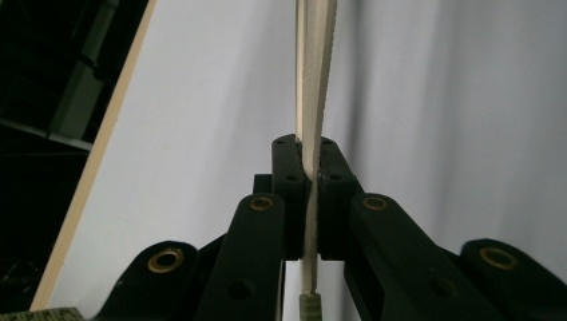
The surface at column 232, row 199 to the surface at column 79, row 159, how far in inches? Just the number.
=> 67.6
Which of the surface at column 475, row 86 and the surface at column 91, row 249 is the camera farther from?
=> surface at column 91, row 249
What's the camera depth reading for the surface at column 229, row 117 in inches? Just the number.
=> 10.4
